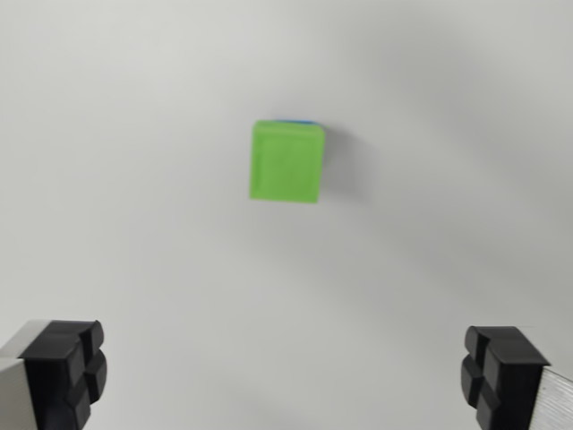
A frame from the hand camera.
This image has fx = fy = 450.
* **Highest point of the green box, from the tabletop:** 10.4 centimeters
